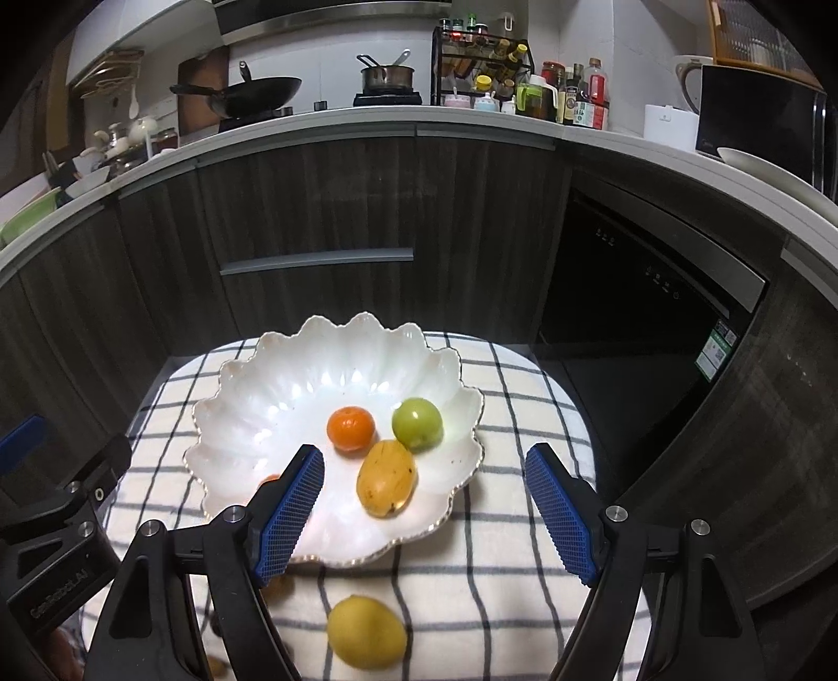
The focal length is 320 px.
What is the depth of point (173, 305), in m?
0.85
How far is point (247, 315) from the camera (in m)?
0.92
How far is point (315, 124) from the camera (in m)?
0.57
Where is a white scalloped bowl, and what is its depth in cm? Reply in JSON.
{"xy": [262, 398], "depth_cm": 33.7}
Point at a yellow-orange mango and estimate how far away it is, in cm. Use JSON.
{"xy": [386, 478], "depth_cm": 25.4}
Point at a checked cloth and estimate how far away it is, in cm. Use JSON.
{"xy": [524, 419], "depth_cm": 35.5}
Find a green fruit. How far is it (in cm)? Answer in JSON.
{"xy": [417, 423], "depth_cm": 29.3}
